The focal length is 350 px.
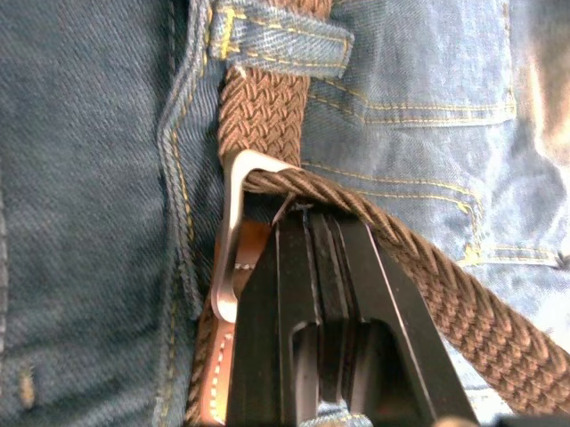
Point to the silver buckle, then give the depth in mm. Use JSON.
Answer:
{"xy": [232, 232], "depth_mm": 91}

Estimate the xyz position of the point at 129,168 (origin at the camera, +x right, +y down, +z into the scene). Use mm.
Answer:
(-41, -11, 93)

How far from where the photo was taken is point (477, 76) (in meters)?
0.214

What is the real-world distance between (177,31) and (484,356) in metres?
0.121

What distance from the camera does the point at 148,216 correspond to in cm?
9.5

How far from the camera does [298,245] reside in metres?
0.074

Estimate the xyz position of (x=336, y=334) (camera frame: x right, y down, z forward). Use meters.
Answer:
(0.009, 0.022, 0.061)

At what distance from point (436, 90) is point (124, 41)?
0.158m

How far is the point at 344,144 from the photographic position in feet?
0.486

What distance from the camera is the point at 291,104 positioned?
119 mm

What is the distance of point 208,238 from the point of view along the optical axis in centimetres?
10.2

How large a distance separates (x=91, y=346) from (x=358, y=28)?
154 mm

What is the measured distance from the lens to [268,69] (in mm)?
110

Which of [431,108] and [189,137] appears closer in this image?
[189,137]

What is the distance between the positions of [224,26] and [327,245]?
0.068 m

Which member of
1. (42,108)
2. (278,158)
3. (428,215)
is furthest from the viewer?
(428,215)

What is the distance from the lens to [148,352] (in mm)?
94

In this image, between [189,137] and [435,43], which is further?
[435,43]
